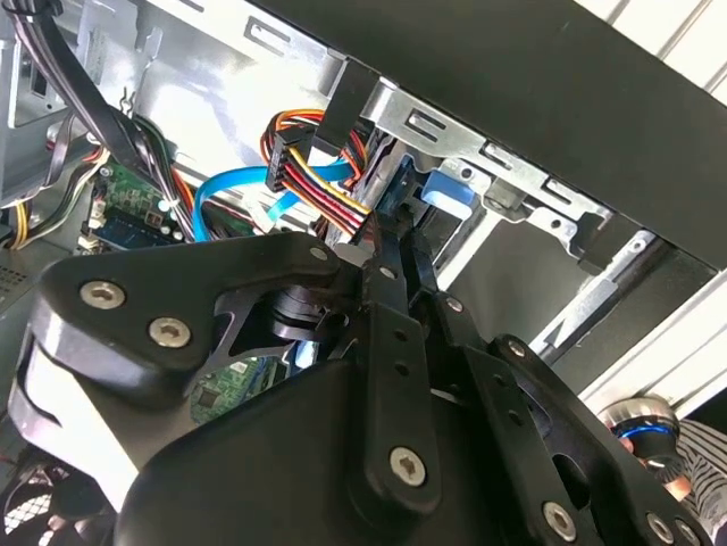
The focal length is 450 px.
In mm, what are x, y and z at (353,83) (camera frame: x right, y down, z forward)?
(-2, -49, 118)

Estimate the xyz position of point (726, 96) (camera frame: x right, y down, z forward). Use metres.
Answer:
(0.224, -0.107, 0.274)

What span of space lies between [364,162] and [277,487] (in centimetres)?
16.2

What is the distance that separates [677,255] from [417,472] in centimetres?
11.8

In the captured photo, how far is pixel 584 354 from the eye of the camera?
6.24 inches

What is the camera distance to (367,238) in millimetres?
147

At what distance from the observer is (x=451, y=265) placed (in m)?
0.17

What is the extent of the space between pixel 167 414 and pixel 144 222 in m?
0.28

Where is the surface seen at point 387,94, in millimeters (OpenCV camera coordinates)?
(7, -47, 121)

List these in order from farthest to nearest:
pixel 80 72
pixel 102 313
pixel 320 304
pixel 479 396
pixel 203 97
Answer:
pixel 203 97
pixel 80 72
pixel 320 304
pixel 479 396
pixel 102 313

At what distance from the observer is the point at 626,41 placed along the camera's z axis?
10.8 centimetres

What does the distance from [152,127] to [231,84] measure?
0.225ft

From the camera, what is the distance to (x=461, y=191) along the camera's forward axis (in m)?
0.14

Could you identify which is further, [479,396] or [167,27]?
[167,27]

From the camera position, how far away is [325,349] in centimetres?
11.4

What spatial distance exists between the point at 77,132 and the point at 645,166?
0.27m

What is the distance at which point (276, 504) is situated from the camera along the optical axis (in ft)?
0.20

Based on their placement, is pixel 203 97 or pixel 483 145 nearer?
pixel 483 145

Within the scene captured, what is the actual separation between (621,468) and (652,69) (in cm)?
9.4

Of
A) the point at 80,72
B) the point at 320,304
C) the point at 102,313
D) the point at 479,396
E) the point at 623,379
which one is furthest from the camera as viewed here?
the point at 623,379

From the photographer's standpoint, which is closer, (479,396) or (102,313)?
(102,313)

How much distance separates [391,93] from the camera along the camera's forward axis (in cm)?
12.0

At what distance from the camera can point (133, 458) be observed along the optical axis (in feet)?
0.21
